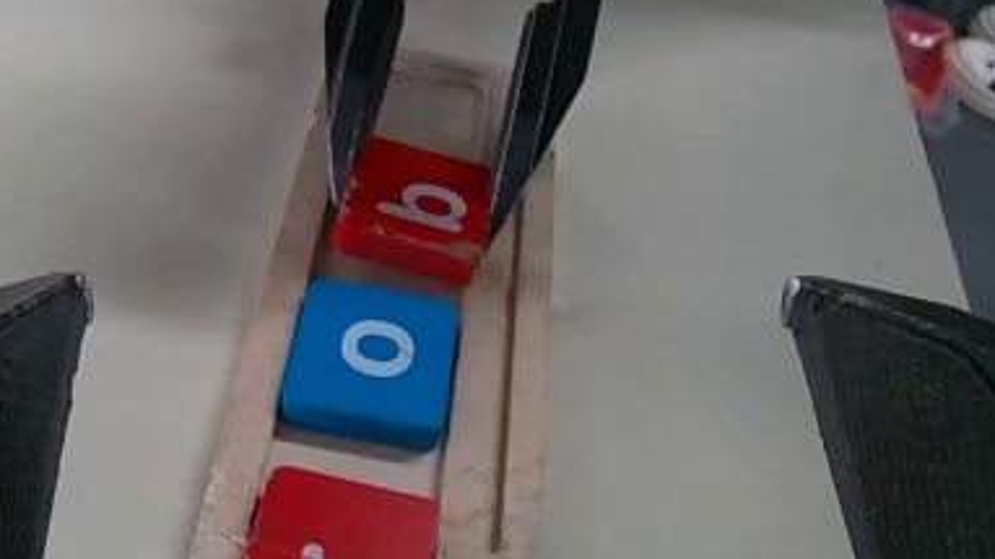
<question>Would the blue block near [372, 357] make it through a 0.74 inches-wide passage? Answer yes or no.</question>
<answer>No</answer>
